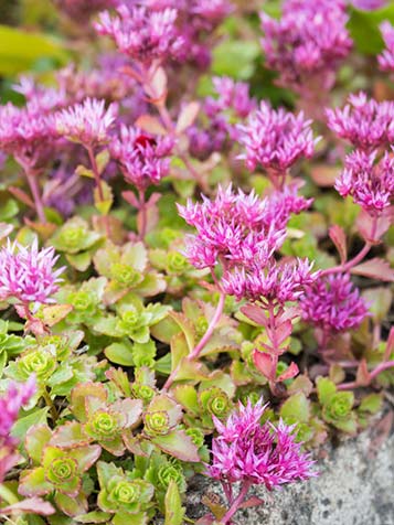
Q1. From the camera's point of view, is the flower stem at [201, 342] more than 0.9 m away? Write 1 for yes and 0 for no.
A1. 0

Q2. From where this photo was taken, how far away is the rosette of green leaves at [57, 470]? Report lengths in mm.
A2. 394 mm

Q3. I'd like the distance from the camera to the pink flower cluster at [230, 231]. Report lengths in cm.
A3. 41 cm

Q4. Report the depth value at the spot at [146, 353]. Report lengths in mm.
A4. 458 mm

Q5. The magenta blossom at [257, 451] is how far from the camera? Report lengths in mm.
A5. 406 mm

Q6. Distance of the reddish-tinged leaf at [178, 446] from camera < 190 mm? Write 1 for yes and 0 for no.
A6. 0

